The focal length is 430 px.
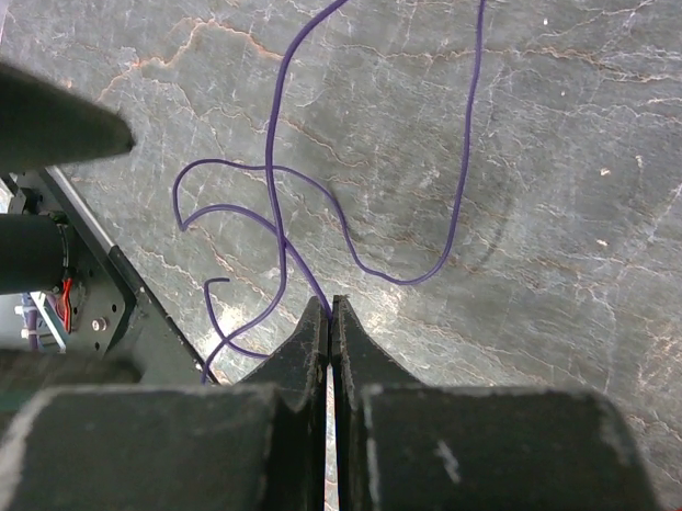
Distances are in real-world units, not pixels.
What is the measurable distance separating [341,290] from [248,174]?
9.0 centimetres

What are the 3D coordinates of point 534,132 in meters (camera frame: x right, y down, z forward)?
(0.076, -0.049, 0.168)

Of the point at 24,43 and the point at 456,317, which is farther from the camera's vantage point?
the point at 24,43

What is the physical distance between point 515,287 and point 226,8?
0.228 m

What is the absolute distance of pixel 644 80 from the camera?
0.149m

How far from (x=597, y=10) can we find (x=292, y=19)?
0.145m

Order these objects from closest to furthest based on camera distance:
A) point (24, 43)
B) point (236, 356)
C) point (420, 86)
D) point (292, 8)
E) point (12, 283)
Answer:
point (420, 86)
point (292, 8)
point (236, 356)
point (12, 283)
point (24, 43)

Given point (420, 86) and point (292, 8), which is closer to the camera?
point (420, 86)

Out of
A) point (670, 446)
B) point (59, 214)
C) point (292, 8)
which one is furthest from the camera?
point (59, 214)

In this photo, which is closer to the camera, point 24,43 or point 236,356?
point 236,356

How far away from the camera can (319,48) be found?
0.220 m

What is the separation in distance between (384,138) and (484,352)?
0.106m

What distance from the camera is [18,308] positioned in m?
0.411

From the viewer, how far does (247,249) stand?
0.826 ft

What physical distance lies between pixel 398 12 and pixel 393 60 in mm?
22

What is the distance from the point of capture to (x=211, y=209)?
26.7 centimetres

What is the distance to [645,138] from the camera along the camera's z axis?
150mm

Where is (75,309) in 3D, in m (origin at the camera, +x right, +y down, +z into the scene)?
(-0.217, 0.044, 0.344)

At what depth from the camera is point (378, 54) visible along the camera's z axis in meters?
0.203

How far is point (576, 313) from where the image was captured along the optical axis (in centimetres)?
16.3

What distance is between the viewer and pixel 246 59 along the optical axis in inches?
9.72

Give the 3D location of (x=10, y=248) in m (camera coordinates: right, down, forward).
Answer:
(-0.237, -0.005, 0.300)

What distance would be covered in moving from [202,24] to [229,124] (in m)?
0.070
